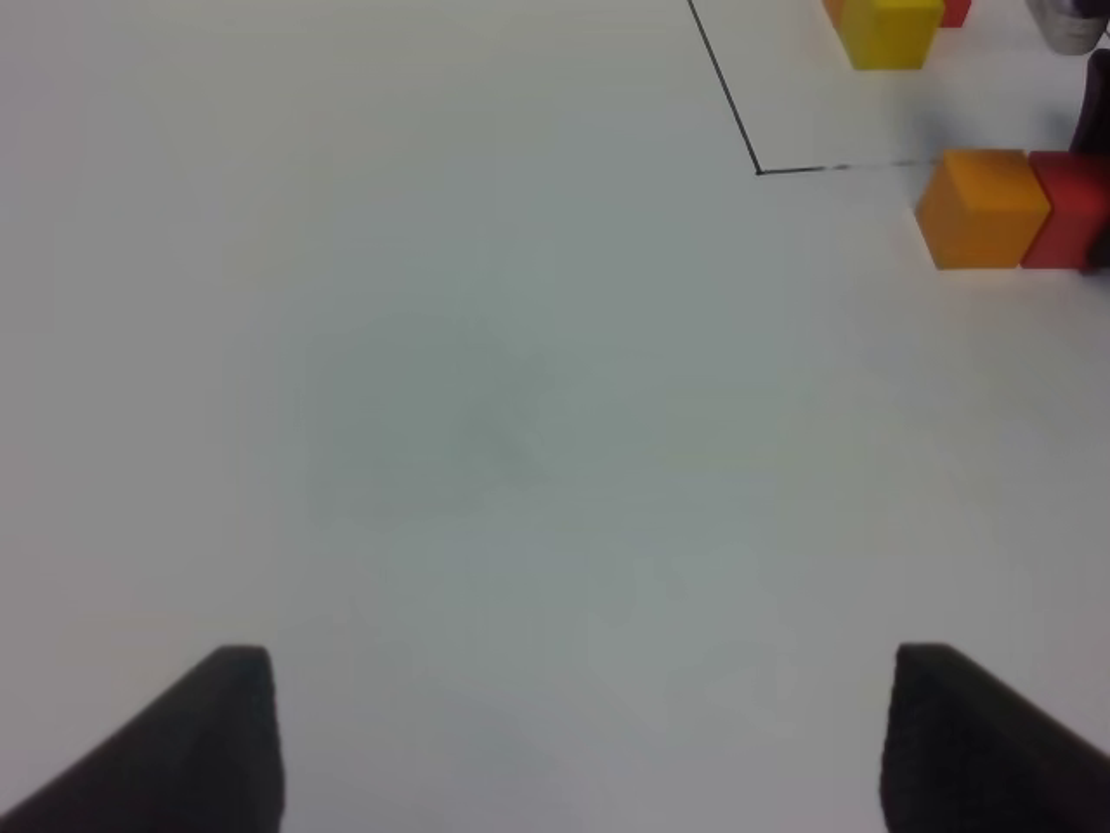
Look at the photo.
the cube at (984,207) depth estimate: 18.8 in
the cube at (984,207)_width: 2.4 in
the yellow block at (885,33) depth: 23.0 in
